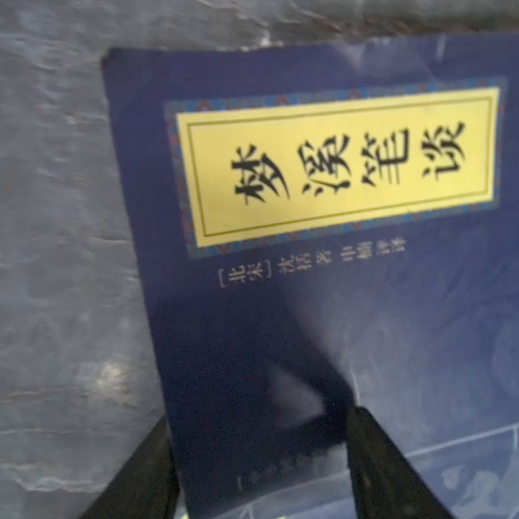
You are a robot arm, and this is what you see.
To guide a person at the camera from the yellow title label at <285, 169> to the book at <402, 210>, do I say go right or left?
a: right b: left
Answer: a
Which side of the book at <402, 210> do I nudge, right or left, so it ends up farther from the middle of the image?
a: right b: left
Answer: b
